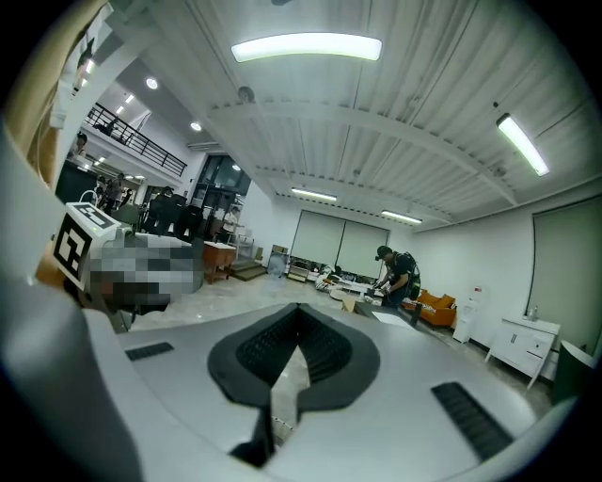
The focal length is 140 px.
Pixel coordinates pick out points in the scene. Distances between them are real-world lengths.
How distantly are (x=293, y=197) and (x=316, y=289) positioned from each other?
3.384 m

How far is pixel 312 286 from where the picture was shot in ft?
14.840

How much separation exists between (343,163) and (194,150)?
29.231ft

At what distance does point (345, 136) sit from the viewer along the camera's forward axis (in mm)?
1839

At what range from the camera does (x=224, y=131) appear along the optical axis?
80.13 inches

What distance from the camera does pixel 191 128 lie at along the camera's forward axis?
465.3 cm

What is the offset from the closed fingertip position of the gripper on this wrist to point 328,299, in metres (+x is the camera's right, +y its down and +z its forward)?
(0.743, 1.596, 3.373)

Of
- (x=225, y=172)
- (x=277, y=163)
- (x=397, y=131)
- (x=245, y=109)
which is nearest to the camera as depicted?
(x=397, y=131)

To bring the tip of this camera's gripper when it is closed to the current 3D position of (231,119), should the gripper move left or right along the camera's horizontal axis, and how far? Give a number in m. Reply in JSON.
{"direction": "left", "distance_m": 1.091}

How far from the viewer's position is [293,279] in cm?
474.9

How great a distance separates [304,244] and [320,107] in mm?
4327

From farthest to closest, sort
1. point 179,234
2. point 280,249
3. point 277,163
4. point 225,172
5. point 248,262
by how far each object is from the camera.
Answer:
point 225,172 → point 280,249 → point 248,262 → point 277,163 → point 179,234

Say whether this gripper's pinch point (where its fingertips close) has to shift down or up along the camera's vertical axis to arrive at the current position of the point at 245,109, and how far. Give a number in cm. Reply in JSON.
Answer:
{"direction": "up", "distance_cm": 183.3}

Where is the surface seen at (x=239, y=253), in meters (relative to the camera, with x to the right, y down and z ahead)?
(-2.276, 0.644, 5.044)

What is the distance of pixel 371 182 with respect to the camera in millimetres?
2837

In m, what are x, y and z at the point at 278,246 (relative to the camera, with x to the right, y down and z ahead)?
(-0.802, 0.362, 5.245)

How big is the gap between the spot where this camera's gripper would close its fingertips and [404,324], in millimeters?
1316

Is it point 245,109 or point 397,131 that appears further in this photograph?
point 245,109

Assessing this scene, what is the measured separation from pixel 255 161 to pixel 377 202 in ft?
11.414

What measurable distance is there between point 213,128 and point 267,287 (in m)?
3.489

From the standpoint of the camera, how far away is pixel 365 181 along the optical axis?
2.890 metres

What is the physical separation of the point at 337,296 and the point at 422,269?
9.731 ft

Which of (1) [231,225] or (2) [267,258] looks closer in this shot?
(1) [231,225]

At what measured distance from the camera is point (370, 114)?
4.217 ft

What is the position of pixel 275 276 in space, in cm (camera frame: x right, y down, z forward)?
(-84.4, 133.1, 460.7)

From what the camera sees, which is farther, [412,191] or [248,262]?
[248,262]

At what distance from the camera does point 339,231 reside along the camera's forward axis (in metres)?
5.196
